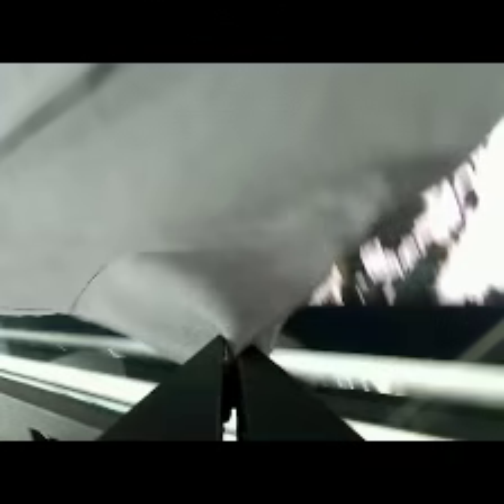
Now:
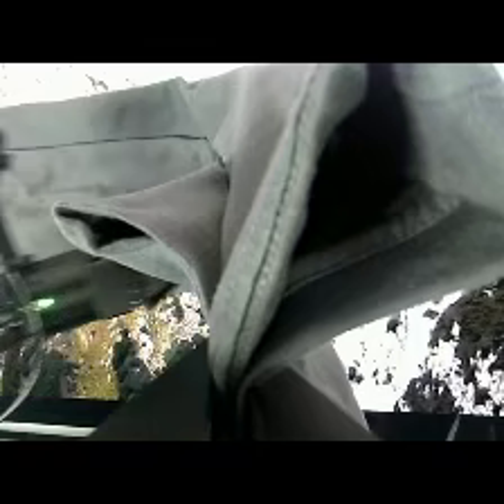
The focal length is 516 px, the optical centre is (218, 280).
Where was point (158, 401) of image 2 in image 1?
on the gripper
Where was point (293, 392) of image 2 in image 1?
on the gripper
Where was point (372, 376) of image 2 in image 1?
out of view
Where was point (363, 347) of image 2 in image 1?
out of view
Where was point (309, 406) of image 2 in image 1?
on the gripper
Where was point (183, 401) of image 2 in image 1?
on the gripper
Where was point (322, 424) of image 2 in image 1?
on the gripper
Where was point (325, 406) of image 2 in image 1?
on the gripper
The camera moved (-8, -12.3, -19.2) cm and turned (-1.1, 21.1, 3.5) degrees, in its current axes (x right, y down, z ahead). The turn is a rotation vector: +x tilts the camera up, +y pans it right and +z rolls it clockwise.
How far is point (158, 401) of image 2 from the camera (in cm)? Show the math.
Match in image 1: it moves with the camera, so can't triangulate
Depth ≈ 11.4 cm
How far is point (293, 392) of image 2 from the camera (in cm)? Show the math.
Match in image 1: it moves with the camera, so can't triangulate
Depth ≈ 11.8 cm
